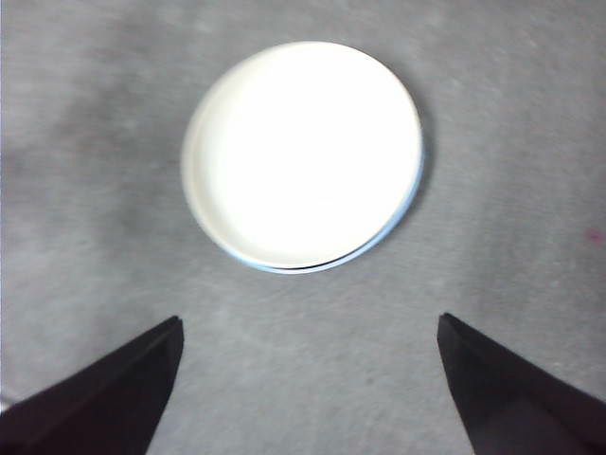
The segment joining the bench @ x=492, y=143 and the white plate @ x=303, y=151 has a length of 6.3 inches.
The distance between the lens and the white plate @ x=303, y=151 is 15.4 inches.
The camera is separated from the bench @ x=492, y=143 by 13.9 inches.
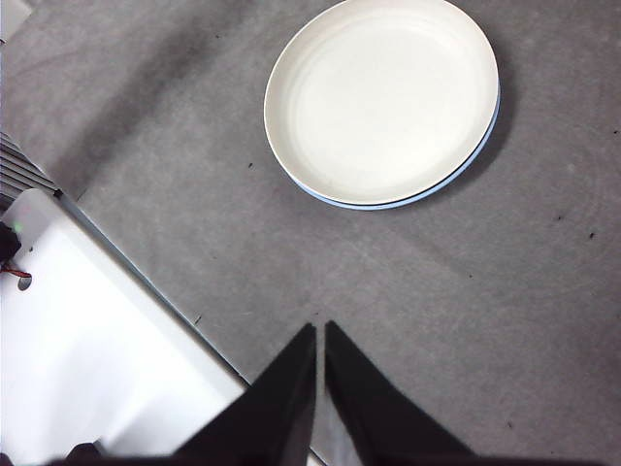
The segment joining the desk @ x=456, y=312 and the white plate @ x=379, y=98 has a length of 8.1 inches.
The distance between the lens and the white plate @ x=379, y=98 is 16.0 inches.
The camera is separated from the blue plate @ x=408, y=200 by 13.8 inches.
